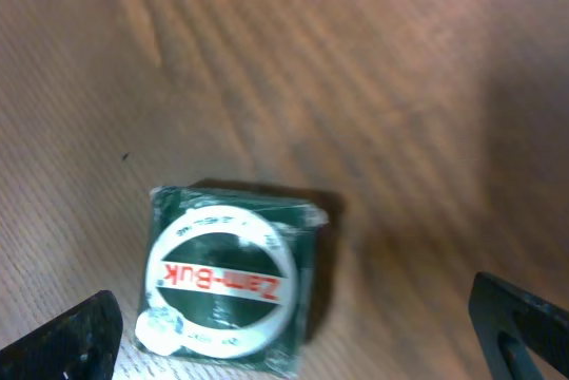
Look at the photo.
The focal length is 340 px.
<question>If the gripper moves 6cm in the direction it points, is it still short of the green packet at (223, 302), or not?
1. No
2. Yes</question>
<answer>1. No</answer>
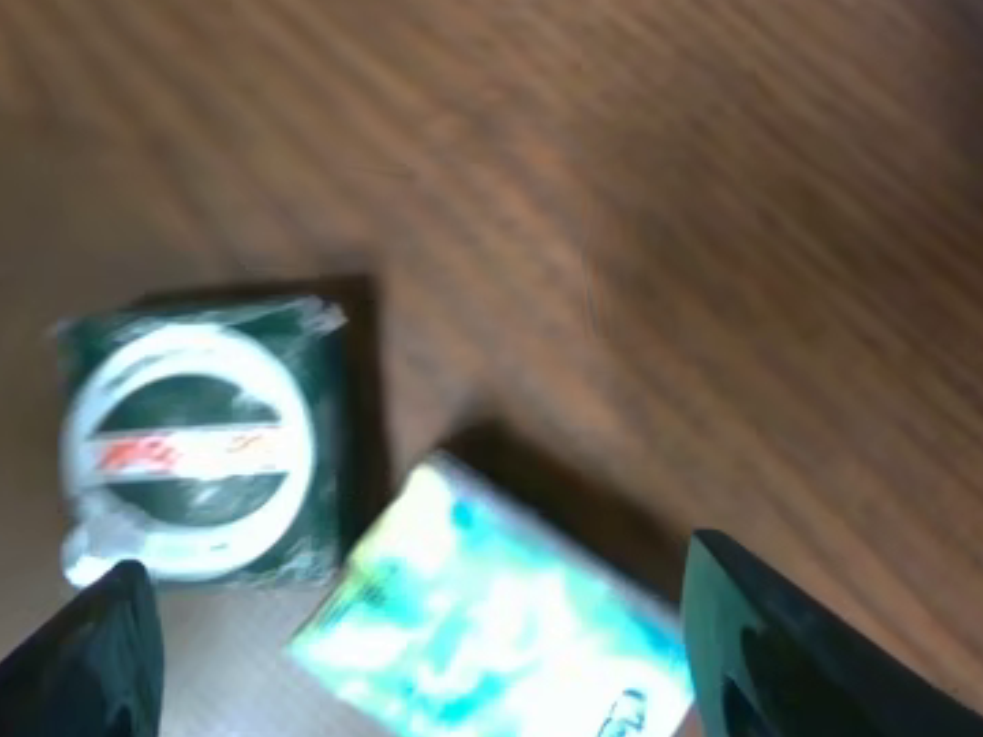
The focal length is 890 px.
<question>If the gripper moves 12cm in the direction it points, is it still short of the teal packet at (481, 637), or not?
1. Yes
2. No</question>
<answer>2. No</answer>
